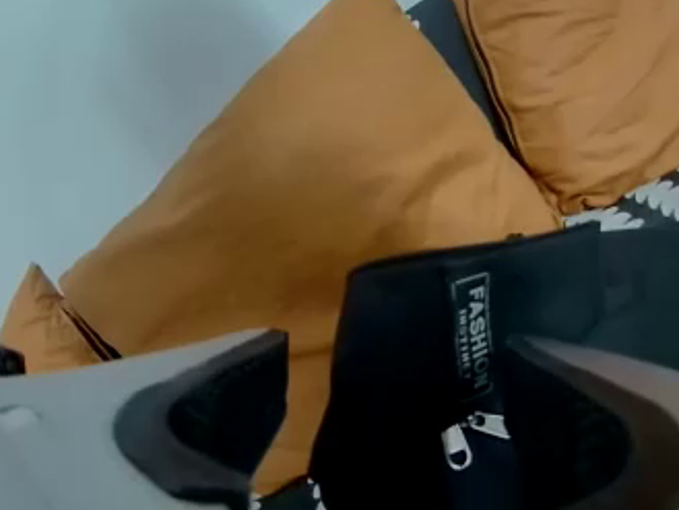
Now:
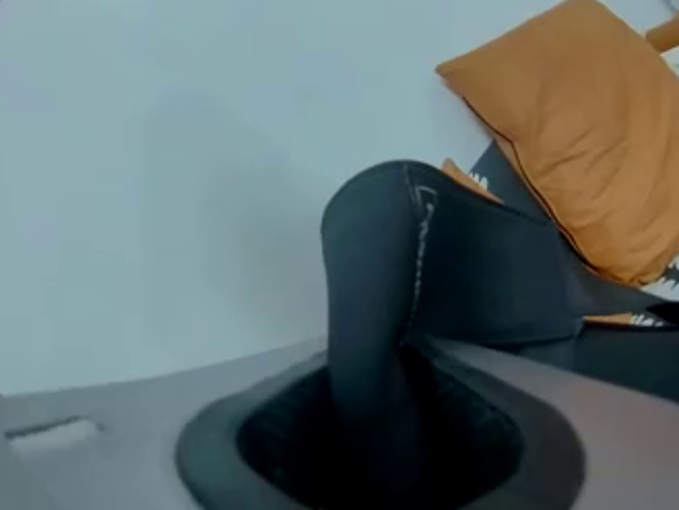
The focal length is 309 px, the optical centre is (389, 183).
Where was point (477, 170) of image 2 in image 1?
[418, 14]
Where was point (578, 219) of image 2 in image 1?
[524, 97]
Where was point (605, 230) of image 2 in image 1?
[557, 120]
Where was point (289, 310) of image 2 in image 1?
[131, 143]
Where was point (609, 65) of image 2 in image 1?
out of view
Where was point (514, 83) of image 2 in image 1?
out of view
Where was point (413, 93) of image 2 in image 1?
out of view
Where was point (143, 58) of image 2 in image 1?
out of view
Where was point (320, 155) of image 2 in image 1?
out of view
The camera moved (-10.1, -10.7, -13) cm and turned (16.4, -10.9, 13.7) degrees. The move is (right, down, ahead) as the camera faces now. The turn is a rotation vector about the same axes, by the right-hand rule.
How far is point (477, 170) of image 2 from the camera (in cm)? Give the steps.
Match in image 1: (418, 14)
Lens distortion: too large to triangulate
Estimated depth ≈ 61.2 cm
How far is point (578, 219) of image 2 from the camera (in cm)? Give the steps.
Match in image 1: (524, 97)
Lens distortion: too large to triangulate
Estimated depth ≈ 45.5 cm
